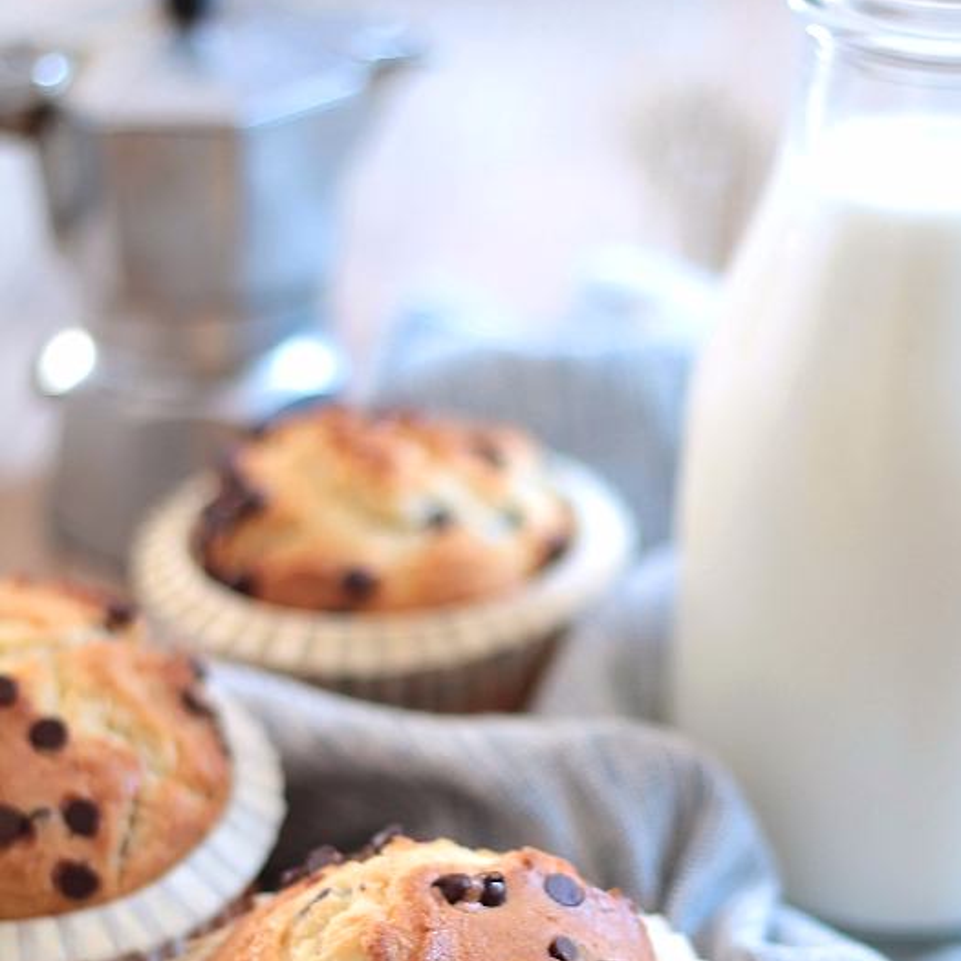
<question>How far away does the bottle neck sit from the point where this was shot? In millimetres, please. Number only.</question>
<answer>503</answer>
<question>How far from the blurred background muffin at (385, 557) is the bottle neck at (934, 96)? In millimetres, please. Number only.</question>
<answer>130</answer>
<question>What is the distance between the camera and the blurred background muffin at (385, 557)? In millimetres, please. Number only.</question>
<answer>578</answer>
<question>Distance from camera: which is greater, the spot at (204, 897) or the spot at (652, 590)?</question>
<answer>spot at (652, 590)</answer>
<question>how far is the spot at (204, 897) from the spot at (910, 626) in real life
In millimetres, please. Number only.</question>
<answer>112</answer>
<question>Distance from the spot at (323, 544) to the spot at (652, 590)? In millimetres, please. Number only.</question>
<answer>56</answer>
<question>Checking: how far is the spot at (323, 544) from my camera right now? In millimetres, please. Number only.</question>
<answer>578</answer>
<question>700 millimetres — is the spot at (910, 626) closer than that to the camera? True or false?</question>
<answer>True</answer>
